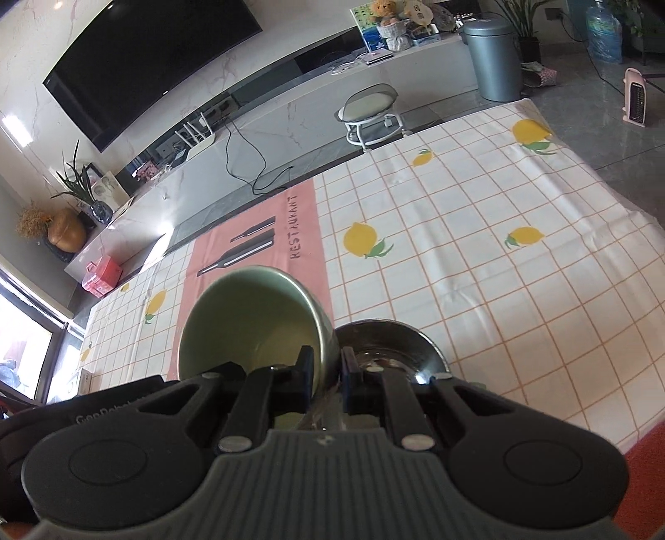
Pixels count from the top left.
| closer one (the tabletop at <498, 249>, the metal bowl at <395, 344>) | the metal bowl |
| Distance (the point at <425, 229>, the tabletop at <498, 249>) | 10.0 centimeters |
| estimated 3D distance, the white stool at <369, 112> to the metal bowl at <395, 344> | 117.3 centimeters |
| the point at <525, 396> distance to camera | 22.0 centimeters |
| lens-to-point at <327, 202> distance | 49.6 centimeters |
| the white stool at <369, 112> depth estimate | 113.0 centimeters |
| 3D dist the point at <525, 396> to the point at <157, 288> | 66.0 centimeters |
